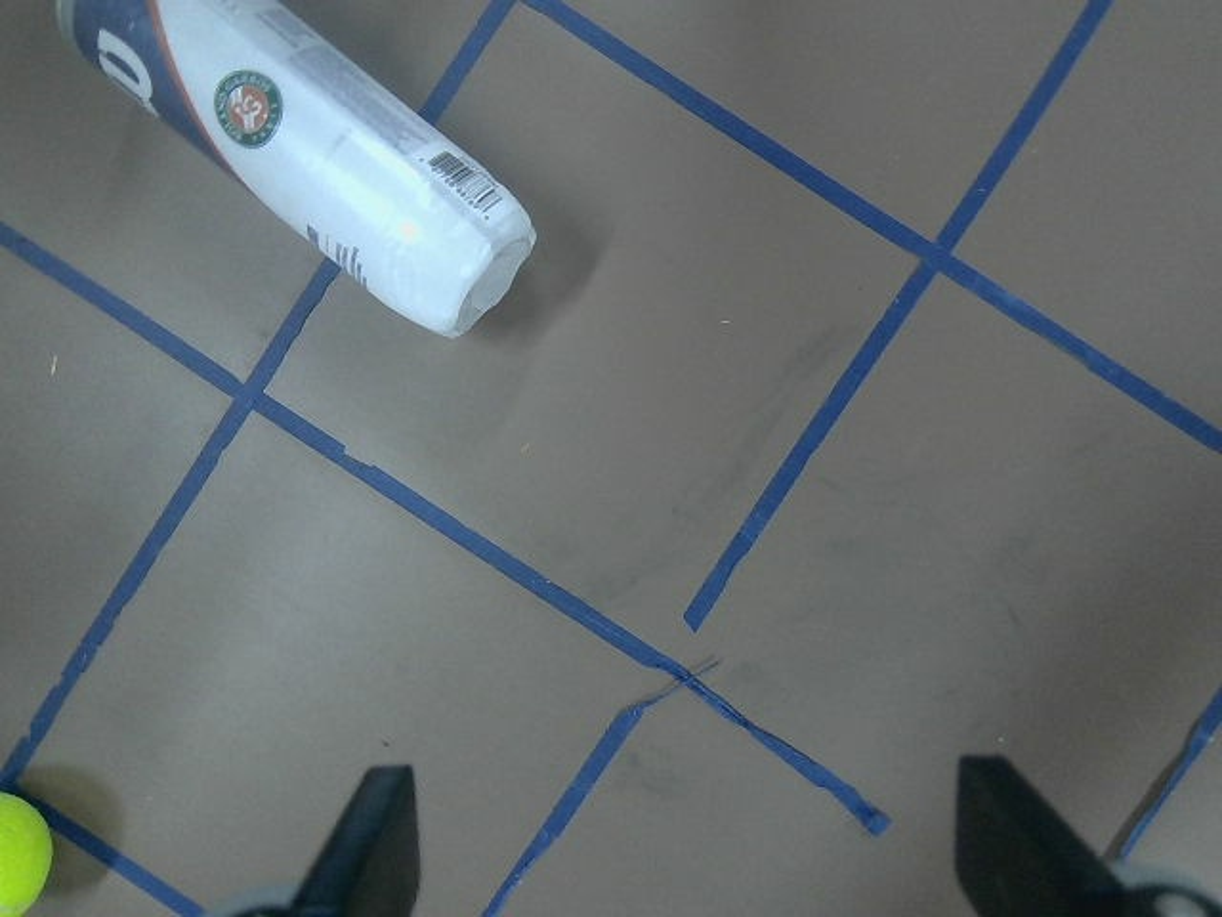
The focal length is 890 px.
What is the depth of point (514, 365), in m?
0.437
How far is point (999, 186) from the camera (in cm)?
42.6
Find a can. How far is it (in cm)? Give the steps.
Pixel: (346, 163)
Opposite edges: (248, 188), (350, 62)
Apparent span = √((350 - 248)² + (188 - 62)²) = 162 px
Physical span ≈ 6.9 cm
Depth = focal length × physical span / apparent span = 890 × 6.9 / 162 = 37.9 cm
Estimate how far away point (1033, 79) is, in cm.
42.3
